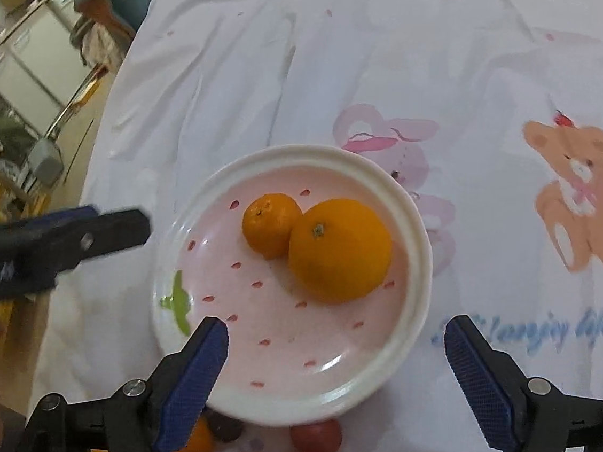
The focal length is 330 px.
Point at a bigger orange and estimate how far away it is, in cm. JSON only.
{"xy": [338, 241], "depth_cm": 18.2}
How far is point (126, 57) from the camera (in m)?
0.328
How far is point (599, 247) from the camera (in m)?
0.178
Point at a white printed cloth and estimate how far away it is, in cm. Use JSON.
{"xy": [585, 158], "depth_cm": 20.4}
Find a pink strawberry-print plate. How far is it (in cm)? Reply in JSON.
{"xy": [303, 359], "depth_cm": 20.4}
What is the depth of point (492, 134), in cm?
23.2
